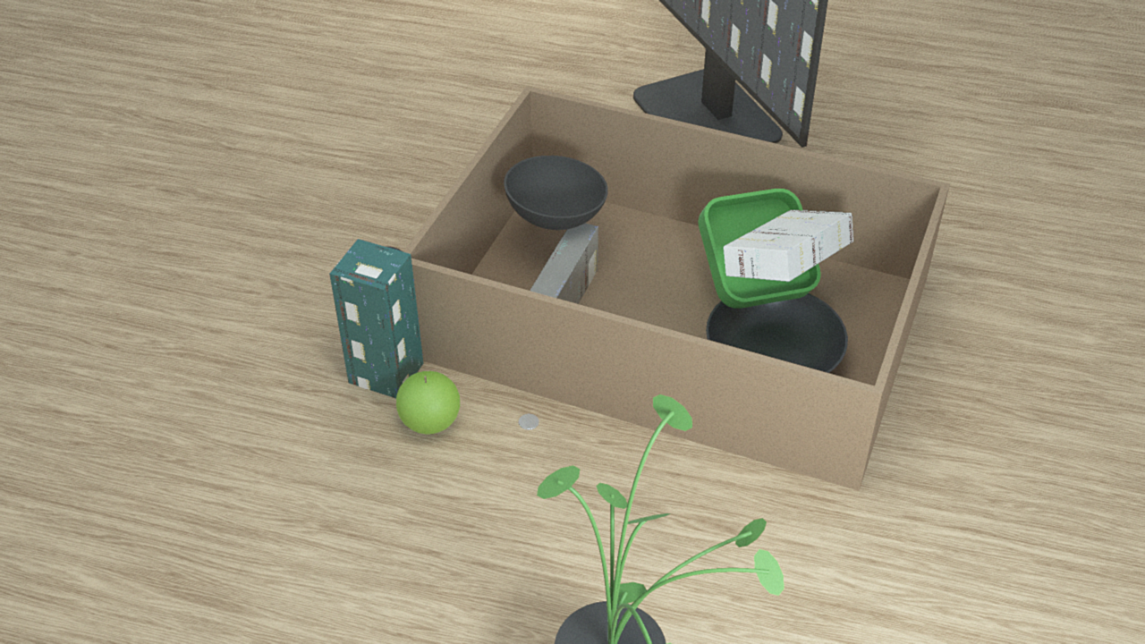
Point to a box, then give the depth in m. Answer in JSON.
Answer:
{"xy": [377, 317], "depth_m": 1.620}

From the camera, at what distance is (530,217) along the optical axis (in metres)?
1.775

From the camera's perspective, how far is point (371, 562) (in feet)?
5.044

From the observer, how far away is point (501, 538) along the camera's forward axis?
156.0 centimetres

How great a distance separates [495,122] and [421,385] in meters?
0.642

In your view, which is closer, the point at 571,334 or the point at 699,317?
the point at 571,334

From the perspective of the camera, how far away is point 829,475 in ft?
5.283

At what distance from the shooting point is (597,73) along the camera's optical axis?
7.337ft

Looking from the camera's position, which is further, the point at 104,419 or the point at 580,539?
the point at 104,419

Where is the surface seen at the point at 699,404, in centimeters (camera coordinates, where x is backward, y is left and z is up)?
(-161.5, -15.2, -9.9)

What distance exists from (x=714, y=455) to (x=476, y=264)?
459mm

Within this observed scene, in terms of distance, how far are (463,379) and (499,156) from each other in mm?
328

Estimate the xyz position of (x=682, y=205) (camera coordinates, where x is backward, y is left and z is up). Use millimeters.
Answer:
(-1939, -158, 168)

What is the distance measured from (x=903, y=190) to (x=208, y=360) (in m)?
0.939

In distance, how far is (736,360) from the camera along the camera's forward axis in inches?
60.65

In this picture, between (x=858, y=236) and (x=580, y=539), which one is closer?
(x=580, y=539)

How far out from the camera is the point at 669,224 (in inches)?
77.02

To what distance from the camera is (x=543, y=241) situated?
193.0cm
